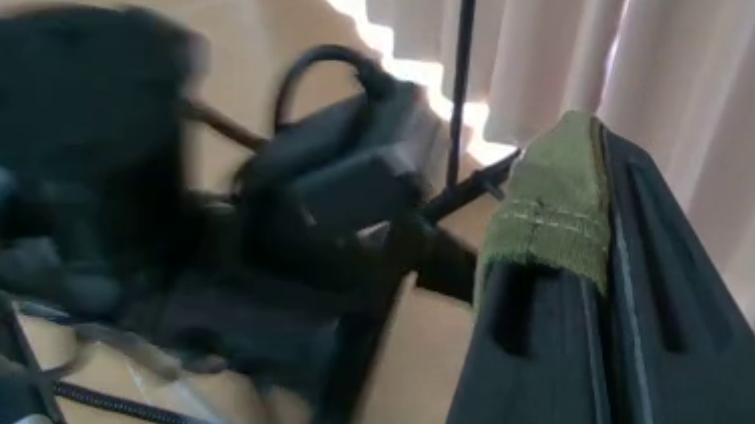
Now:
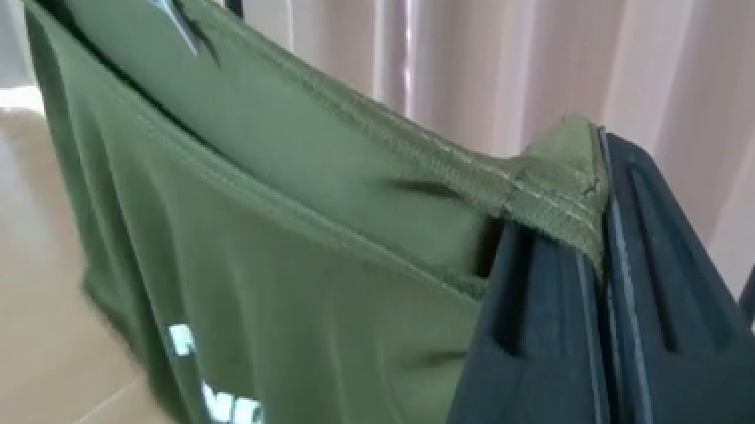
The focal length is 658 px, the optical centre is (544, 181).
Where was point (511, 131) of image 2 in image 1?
[731, 51]
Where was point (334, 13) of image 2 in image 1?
out of view
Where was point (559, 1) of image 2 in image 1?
out of view
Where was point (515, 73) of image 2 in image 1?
out of view
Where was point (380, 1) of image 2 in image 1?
out of view
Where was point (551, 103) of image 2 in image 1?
out of view
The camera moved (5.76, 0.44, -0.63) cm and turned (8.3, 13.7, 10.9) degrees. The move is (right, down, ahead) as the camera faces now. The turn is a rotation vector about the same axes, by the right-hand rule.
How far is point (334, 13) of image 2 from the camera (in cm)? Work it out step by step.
Same point in image 1: out of view, so can't triangulate
Estimated depth: about 103.0 cm
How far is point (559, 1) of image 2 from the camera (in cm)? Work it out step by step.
Same point in image 1: out of view, so can't triangulate
Estimated depth: about 81.7 cm
